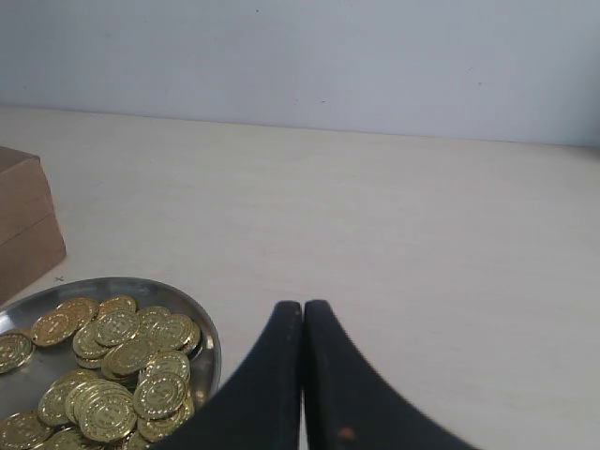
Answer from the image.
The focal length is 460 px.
Tell me if point (356, 284) is beyond 55 cm from the camera. (yes/no)

No.

Estimate the distance between the camera and the plate at (208, 342).

Looks like 34.1 cm.

distance from camera to point (39, 317)?

36.7 cm, roughly.

Which of point (40, 52) or point (575, 129) is the shorter distance from the camera?

I'd say point (575, 129).

Estimate depth: point (361, 351).

That's 34.7 cm.

